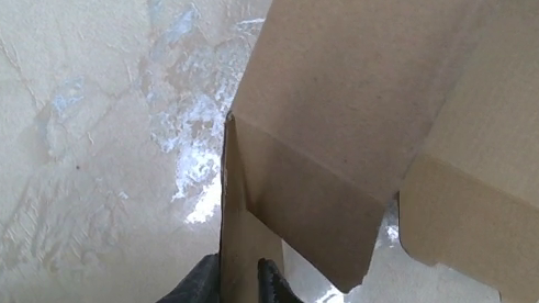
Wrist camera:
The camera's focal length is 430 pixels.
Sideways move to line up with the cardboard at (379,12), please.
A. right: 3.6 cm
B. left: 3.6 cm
A.
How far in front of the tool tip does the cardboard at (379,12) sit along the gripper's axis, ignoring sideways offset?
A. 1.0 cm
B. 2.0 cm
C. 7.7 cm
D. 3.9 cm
B.
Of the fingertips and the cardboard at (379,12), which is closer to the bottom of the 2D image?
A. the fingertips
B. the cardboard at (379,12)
A.
